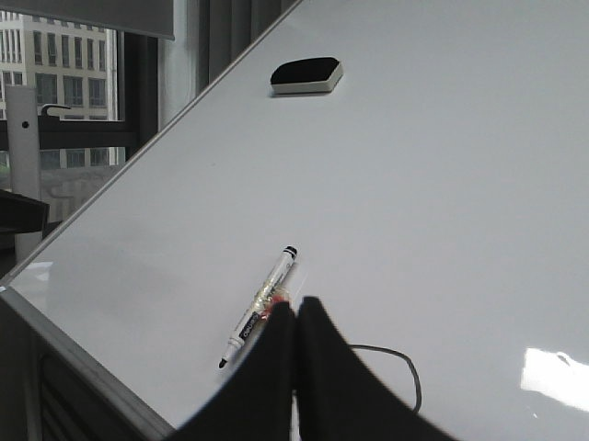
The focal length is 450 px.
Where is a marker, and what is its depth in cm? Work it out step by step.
Location: (244, 328)
Opposite edges: (220, 367), (293, 248)
Span in the image = √((293 − 220)² + (367 − 248)²) = 140 px
Actual span ≈ 13.7 cm
Distance = focal length × actual span / span in the image = 450 × 13.7 / 140 = 44.0 cm
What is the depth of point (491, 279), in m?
0.39
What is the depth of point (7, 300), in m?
0.64
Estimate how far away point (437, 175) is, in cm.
49.3
